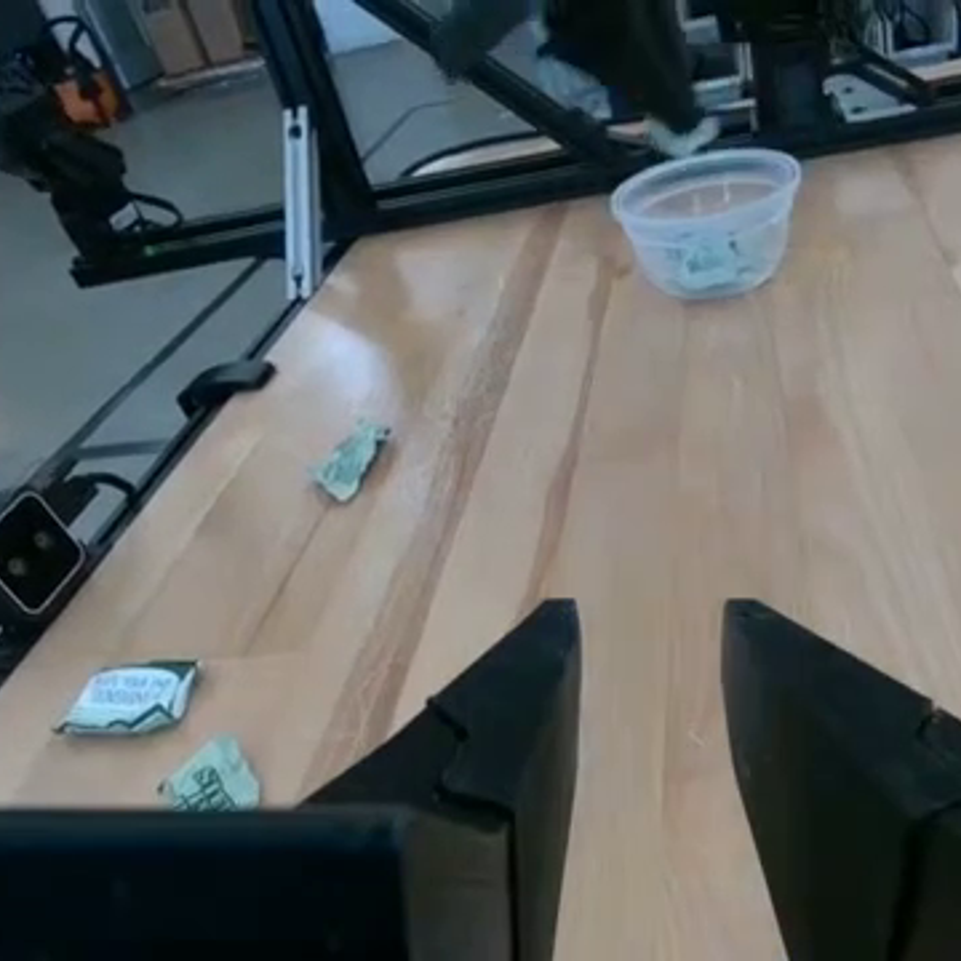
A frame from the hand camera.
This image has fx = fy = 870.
The arm's lateral step to align the jaws with the crinkled green-white packet located at [134, 698] is 16.9 centimetres to the left.
The gripper's vertical error to the crinkled green-white packet located at [134, 698], expressed in its own frame, is 13.0 centimetres down.
